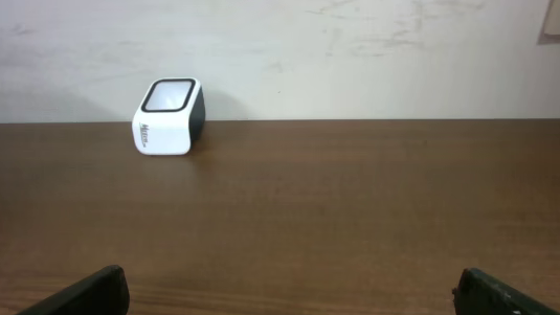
Question: camera distance: pixel (331,232) less than pixel (110,159)? Return a boolean.
Answer: True

Question: Pixel (139,161) is how far from the camera?
Answer: 52.9 centimetres.

Question: Is pixel (110,2) nearer to the point the photo was taken from than pixel (323,282)? Return a boolean.
Answer: False

Question: In this image, is pixel (178,295) over 15 centimetres away from the camera? Return a boolean.
Answer: True

